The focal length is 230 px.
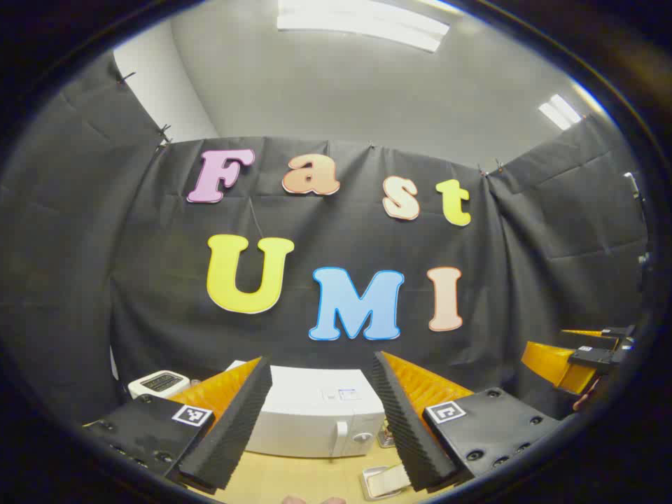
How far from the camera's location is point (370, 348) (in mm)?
786

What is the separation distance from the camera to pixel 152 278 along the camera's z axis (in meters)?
0.688

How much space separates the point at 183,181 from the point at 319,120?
180.3cm

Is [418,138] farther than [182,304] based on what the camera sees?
Yes

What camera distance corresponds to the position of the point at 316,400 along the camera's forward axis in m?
0.431

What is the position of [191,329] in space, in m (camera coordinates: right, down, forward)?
(-0.548, 0.338, 0.679)

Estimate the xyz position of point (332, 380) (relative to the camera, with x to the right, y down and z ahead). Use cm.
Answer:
(-0.1, 42.9, 56.0)

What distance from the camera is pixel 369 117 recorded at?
193.5cm

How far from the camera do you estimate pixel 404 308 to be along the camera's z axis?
0.844 m

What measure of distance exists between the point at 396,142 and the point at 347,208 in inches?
74.85

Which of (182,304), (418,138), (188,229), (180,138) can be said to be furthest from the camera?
(418,138)

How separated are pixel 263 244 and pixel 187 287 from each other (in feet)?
1.198

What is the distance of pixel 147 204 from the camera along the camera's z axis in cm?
75.7

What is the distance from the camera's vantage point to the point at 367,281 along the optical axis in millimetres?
850

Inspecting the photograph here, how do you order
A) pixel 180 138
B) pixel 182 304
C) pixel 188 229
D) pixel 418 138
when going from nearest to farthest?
1. pixel 182 304
2. pixel 188 229
3. pixel 180 138
4. pixel 418 138

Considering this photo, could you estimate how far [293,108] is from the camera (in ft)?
6.106

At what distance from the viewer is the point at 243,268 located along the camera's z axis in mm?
799

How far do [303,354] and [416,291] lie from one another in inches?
20.91

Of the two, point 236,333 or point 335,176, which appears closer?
point 236,333

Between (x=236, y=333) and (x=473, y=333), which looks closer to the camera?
(x=236, y=333)

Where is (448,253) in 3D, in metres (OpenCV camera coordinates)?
(0.515, 0.007, 0.933)

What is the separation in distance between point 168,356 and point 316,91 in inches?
100.05

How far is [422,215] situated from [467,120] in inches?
71.89
